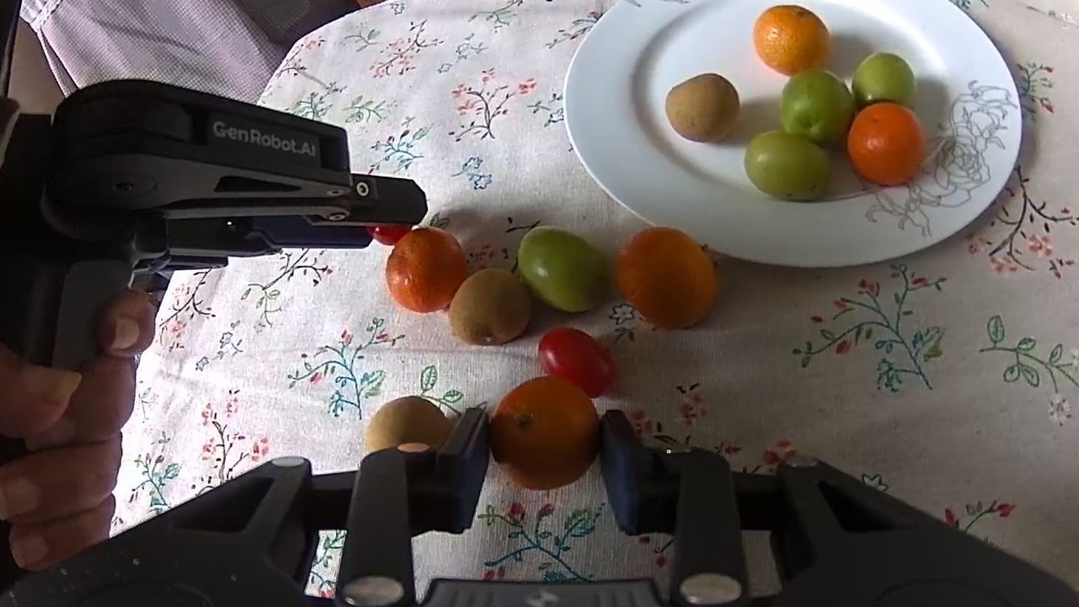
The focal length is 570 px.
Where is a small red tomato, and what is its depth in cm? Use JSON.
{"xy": [568, 352], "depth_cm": 17.3}
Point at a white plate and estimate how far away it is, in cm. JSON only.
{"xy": [687, 21], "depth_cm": 25.8}
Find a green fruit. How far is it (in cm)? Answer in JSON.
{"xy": [786, 164], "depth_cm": 18.0}
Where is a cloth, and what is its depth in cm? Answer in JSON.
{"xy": [1013, 415], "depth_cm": 12.7}
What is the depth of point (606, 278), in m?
0.193
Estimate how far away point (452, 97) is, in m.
0.302
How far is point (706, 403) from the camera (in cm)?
16.9
